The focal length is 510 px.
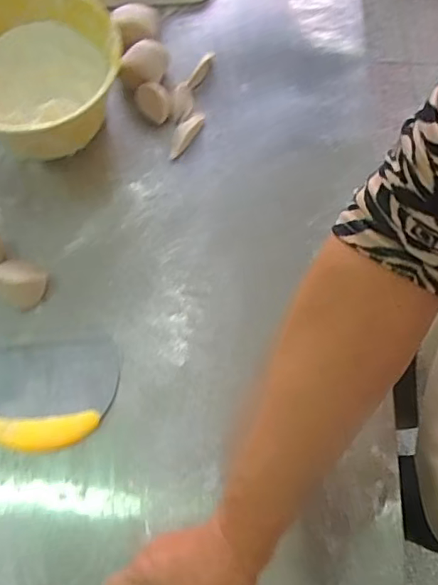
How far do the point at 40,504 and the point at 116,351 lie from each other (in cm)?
17.1

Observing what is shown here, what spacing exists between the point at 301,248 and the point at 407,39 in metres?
1.480

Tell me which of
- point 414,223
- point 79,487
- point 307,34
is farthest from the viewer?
point 307,34

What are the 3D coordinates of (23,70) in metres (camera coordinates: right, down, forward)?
(-0.236, -0.266, 0.622)

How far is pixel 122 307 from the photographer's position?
0.561 m

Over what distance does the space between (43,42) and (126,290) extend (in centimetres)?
32.4

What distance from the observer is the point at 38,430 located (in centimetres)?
50.1

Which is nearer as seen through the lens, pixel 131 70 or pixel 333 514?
pixel 333 514

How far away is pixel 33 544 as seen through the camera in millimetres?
466

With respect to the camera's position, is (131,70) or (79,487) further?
(131,70)

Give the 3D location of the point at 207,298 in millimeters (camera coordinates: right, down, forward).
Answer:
(-13, 7, 569)

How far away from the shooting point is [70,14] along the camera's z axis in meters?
0.618

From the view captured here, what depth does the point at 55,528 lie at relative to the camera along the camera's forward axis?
1.550ft

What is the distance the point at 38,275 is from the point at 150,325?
0.132 metres

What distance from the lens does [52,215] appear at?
603 mm

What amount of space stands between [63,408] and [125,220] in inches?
9.01

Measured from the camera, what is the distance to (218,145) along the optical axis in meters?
0.651

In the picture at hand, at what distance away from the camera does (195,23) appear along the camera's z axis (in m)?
0.708

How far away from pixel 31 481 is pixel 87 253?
0.253 metres

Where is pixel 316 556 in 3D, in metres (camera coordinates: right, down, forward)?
(0.094, 0.254, 0.479)

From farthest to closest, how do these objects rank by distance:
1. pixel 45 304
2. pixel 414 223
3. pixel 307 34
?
1. pixel 307 34
2. pixel 45 304
3. pixel 414 223

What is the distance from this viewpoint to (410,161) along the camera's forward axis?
268 mm
